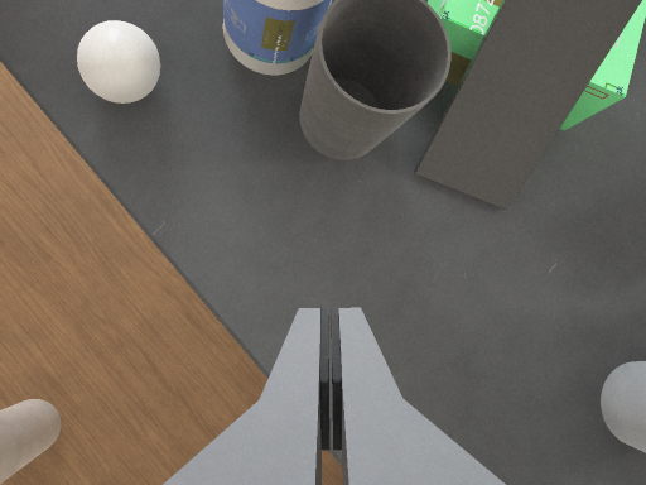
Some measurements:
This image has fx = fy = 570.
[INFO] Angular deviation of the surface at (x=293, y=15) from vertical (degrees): 0
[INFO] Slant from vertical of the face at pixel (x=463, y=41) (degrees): 0
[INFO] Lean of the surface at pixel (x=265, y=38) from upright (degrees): 0
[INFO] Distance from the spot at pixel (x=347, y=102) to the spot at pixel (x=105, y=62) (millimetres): 120
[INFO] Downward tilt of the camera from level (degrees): 77
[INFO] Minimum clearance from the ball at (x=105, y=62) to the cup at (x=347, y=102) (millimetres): 74
